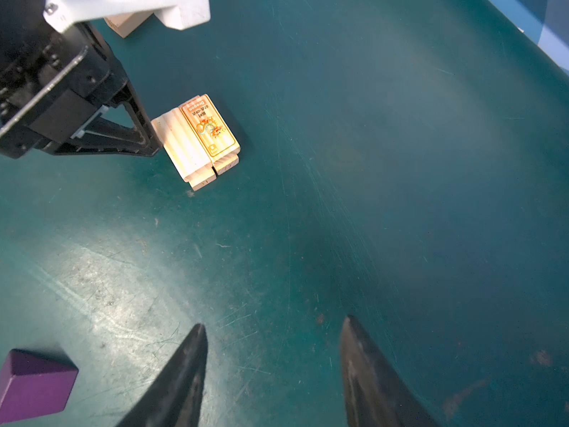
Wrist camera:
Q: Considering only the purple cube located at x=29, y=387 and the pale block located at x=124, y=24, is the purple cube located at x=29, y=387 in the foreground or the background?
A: the foreground
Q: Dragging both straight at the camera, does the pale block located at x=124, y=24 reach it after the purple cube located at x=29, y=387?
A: yes
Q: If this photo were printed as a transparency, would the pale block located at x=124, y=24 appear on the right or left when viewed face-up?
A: left
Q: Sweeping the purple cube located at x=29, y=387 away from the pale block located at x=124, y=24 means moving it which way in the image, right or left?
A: left
